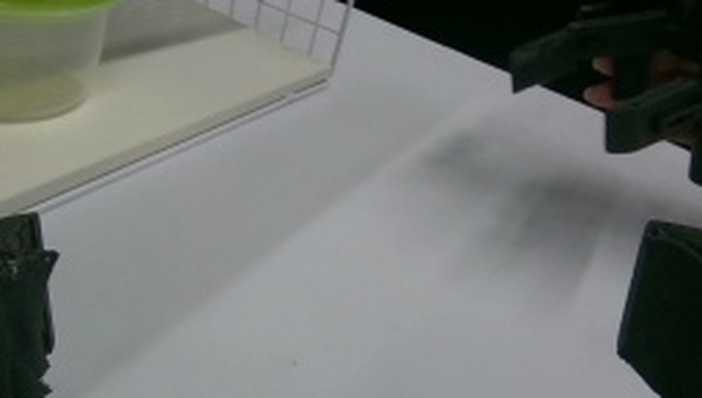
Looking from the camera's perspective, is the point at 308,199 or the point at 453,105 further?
the point at 453,105

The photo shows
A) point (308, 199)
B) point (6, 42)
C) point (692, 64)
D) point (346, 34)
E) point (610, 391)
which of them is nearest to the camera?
point (6, 42)

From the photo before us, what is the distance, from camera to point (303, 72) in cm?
41.5

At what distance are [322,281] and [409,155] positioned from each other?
15.2 centimetres

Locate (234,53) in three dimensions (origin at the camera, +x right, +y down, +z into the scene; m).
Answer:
(-0.082, -0.101, 0.409)

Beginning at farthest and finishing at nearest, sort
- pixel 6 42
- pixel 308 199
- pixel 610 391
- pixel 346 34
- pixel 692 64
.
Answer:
pixel 346 34 → pixel 692 64 → pixel 308 199 → pixel 610 391 → pixel 6 42

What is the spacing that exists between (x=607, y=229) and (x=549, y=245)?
2.30 inches

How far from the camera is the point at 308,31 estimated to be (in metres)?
0.518

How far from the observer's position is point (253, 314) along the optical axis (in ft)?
0.772

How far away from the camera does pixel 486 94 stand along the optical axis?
1.733 ft

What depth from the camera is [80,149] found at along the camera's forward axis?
0.875 feet

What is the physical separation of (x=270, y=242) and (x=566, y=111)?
364mm

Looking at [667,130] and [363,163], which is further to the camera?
[363,163]

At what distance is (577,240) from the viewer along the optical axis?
1.184 feet

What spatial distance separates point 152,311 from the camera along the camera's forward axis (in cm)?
22.0

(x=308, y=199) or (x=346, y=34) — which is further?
(x=346, y=34)

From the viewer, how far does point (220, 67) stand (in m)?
0.386

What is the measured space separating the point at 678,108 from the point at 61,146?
0.912 feet

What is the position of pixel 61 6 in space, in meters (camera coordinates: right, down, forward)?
(-0.120, -0.080, 0.237)

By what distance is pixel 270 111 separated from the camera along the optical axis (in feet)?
1.259

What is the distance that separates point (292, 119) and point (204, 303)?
0.597 feet

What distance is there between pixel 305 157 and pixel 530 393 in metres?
0.176

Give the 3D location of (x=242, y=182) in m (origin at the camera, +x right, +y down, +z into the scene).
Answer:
(-0.058, -0.009, 0.311)
